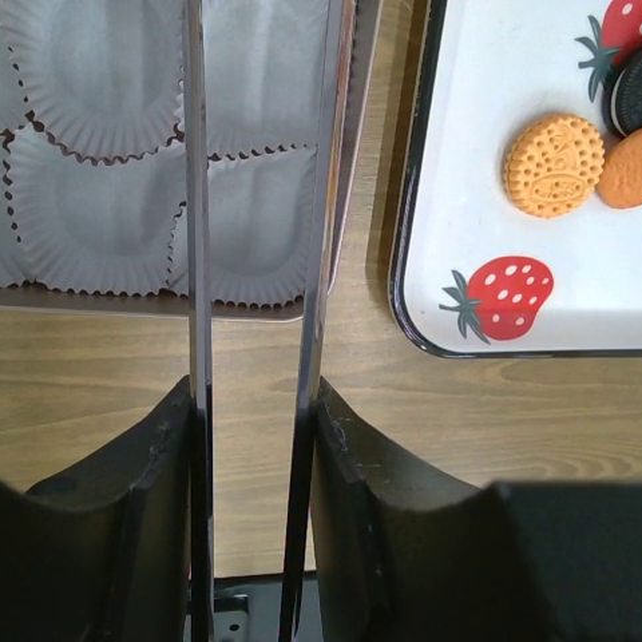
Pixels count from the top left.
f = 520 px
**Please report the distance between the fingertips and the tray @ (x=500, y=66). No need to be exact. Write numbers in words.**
One hundred ninety-five millimetres.

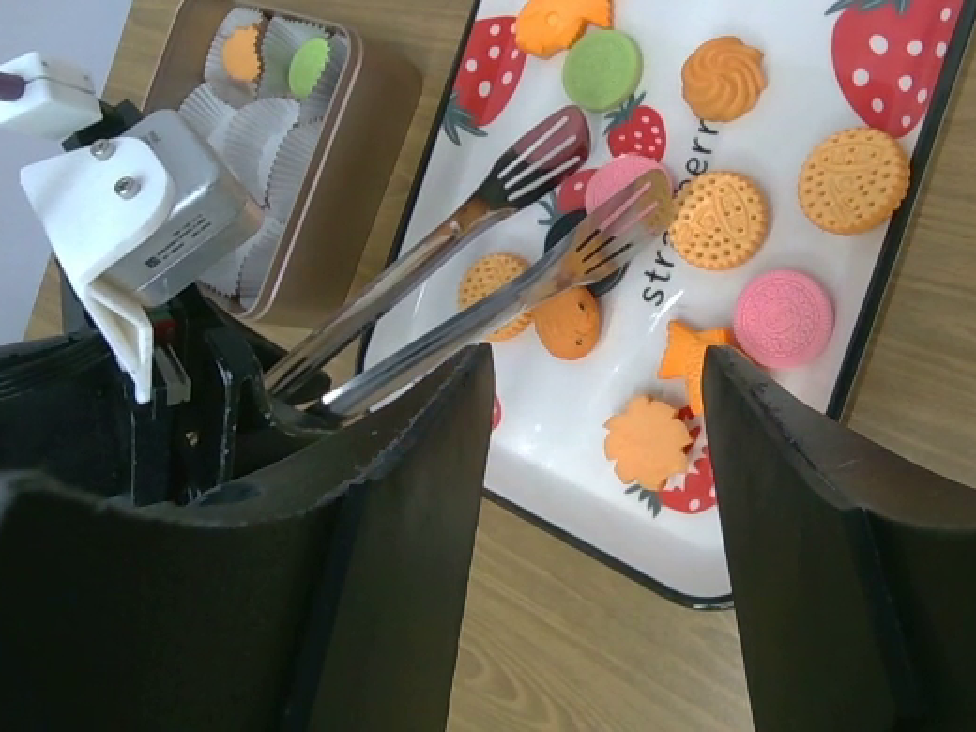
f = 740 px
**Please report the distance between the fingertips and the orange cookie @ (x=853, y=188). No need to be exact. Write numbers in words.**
Two hundred two millimetres.

